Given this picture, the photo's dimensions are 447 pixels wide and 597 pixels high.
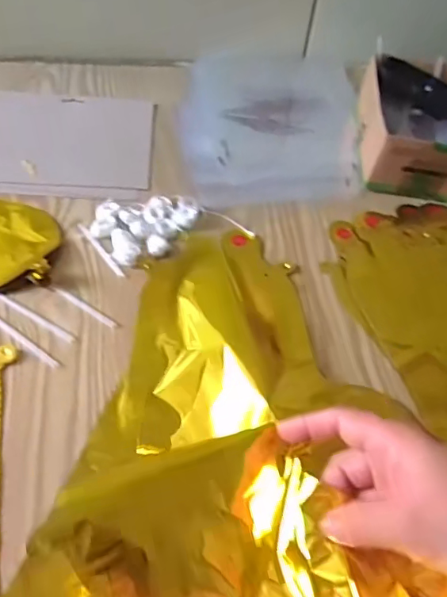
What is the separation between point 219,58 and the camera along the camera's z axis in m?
0.737

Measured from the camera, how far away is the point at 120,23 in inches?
28.49

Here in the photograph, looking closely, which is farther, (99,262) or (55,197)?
(55,197)

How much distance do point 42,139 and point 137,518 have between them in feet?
1.489

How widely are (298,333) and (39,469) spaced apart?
0.224 metres

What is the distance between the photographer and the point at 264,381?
0.379 meters

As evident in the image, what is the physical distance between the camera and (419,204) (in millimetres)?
586

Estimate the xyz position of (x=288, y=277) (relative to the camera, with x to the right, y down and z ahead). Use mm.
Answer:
(61, -20, 490)

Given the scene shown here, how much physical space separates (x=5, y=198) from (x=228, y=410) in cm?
33.2

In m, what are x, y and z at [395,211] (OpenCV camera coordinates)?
(0.188, -0.095, 0.567)

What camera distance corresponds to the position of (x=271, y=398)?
370mm

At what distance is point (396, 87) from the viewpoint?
62.1 cm

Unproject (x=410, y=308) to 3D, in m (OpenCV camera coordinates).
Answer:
(0.174, 0.009, 0.481)

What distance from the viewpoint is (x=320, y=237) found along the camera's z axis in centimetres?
53.4

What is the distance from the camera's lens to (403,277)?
1.642 feet

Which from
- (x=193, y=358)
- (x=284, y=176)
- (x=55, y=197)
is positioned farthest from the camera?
(x=284, y=176)

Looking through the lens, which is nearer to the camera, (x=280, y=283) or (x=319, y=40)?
(x=280, y=283)

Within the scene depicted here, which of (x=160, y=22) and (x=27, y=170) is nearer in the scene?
(x=27, y=170)

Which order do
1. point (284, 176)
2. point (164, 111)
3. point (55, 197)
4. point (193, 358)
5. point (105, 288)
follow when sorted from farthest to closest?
1. point (164, 111)
2. point (284, 176)
3. point (55, 197)
4. point (105, 288)
5. point (193, 358)

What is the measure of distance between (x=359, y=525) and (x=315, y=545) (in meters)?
0.027

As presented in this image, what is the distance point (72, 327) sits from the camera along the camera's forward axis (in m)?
0.436

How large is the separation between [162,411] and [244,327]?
3.58 inches

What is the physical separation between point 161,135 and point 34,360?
331 mm
